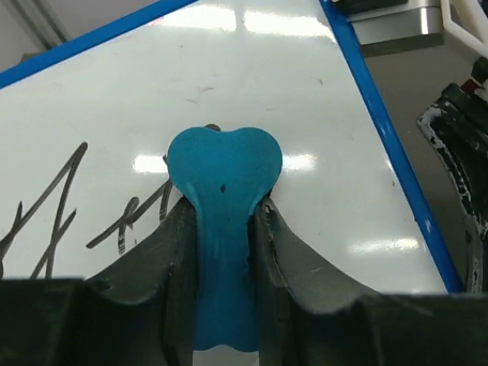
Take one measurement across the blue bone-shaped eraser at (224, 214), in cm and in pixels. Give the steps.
Actual size ≈ 6.0 cm
Edge pixels: (224, 132), (224, 344)
Apparent size = 344 − 132 = 212 px
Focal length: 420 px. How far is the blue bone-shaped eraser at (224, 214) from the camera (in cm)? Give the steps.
Depth = focal length × actual size / apparent size = 420 × 6.0 / 212 = 11.9 cm
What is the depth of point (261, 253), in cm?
9.3
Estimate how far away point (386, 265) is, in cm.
15.1
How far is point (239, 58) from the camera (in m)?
0.16
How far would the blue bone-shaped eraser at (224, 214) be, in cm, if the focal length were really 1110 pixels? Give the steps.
Depth = focal length × actual size / apparent size = 1110 × 6.0 / 212 = 31.4 cm
